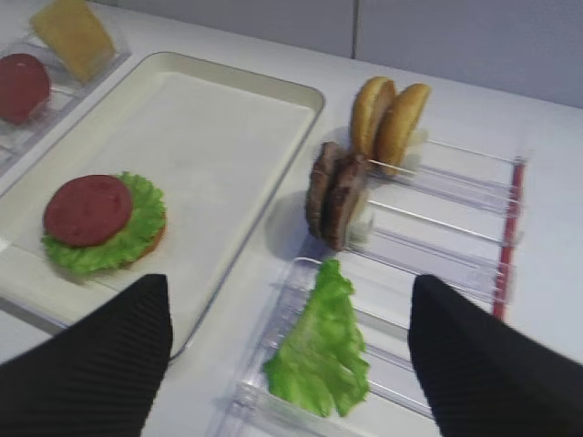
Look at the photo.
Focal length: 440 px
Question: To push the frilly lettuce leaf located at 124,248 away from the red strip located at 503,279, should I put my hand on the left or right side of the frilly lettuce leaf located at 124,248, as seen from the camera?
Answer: Right.

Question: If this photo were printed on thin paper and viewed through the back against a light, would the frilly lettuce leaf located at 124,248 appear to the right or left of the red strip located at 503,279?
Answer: Right.

